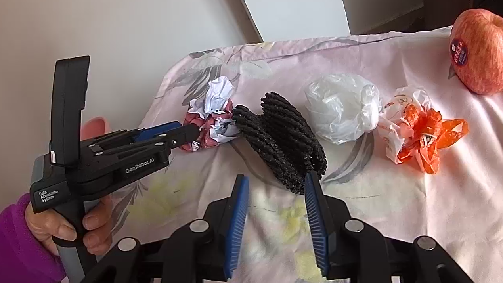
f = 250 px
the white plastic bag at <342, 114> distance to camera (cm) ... 17.4
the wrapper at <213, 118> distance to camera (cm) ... 24.5
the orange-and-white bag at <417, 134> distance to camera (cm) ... 14.8
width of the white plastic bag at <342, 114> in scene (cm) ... 5.6
